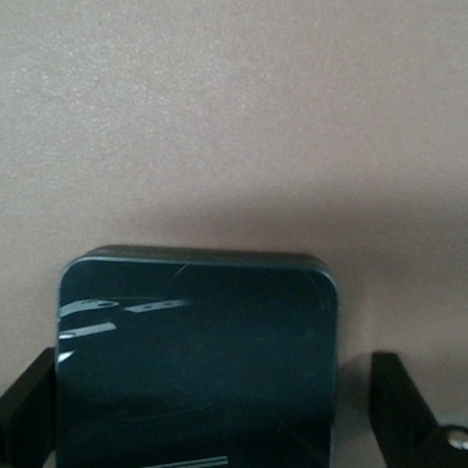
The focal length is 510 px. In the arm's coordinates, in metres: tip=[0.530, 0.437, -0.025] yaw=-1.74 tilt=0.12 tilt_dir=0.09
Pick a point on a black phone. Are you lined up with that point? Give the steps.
Black phone: pixel (198, 376)
Going straight down, the gripper lands at: (226, 364)
Error right in the image: about -0.005 m
Error up in the image: about 0.009 m (measured in the arm's xy plane; from this camera angle, the point appears below the landing spot)
Image right, in the arm's axes = (cos(yaw), sin(yaw)) = (cos(-1.74), sin(-1.74)) = (-0.168, -0.986)
Image up, in the arm's axes = (-sin(yaw), cos(yaw)) = (0.986, -0.168)
Move = error right * image right + error up * image up = -0.005 * (-0.168, -0.986) + 0.009 * (0.986, -0.168) = (0.010, 0.003) m
Goal = tip + move = (0.530, 0.437) + (0.010, 0.003) = (0.540, 0.440) m
Distance to move = sqrt(0.010^2 + 0.003^2) = 0.010 m
Lined up (within 0.02 m)? 0.010 < 0.02, so yes
